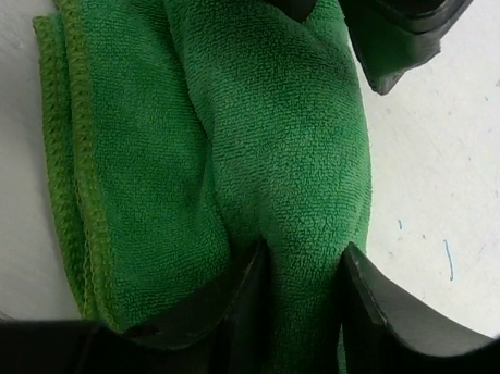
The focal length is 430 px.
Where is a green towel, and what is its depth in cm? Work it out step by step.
Pixel: (168, 151)
Opposite edges: (50, 194), (370, 165)
Apparent span = √((370 - 50)² + (194 - 165)²) = 321 px
True span ≈ 10.6 cm
Depth = focal length × true span / apparent span = 430 × 10.6 / 321 = 14.2 cm
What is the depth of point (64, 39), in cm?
14.0
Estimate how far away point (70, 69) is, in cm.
13.9
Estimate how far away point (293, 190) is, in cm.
13.2
